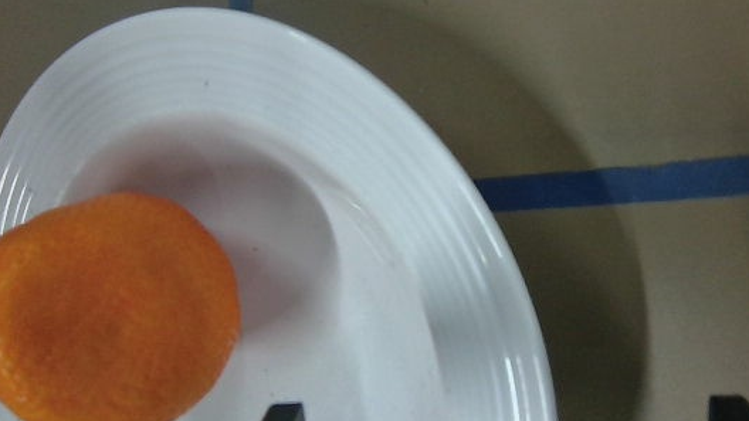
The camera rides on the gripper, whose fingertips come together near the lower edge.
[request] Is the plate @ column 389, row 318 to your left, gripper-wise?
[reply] Yes
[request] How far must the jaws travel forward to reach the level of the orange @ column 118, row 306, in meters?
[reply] 0.014 m
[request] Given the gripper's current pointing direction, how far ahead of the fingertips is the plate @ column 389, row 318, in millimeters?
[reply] 39 mm
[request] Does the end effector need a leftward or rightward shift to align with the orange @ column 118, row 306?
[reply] Left
